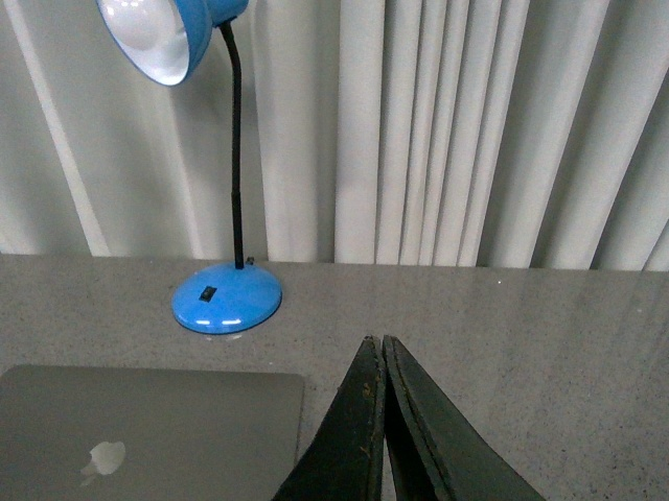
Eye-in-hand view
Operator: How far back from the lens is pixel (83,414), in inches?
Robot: 15.2 inches
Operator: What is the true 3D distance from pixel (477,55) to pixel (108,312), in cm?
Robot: 54.7 centimeters
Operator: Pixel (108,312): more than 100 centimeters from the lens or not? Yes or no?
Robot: no
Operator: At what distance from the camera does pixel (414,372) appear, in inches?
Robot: 3.3 inches
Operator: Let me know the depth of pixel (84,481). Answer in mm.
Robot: 331 millimeters
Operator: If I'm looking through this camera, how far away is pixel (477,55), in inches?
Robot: 18.3 inches
